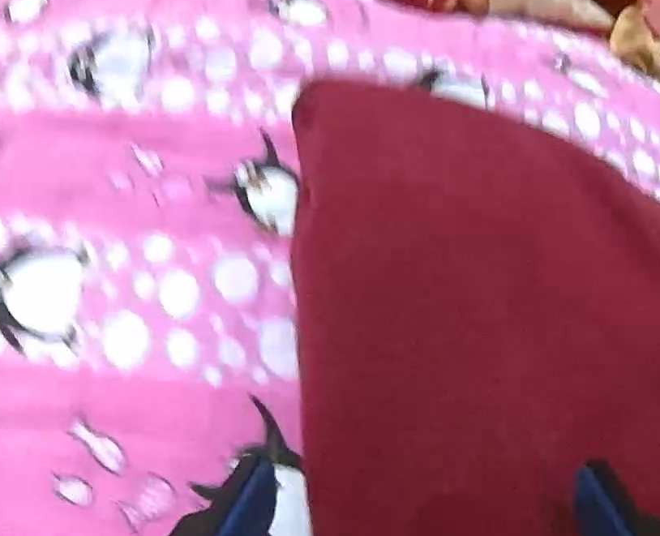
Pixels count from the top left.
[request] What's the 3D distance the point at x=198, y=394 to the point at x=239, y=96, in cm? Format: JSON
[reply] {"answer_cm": 15.8}
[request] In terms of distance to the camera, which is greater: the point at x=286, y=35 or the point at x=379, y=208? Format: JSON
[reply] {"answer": "point at x=286, y=35"}
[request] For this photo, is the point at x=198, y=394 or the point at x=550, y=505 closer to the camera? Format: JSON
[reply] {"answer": "point at x=550, y=505"}
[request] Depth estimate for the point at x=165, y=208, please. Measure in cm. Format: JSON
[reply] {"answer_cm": 21.8}
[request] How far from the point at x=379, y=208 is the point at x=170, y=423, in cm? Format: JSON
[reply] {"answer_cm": 10.1}
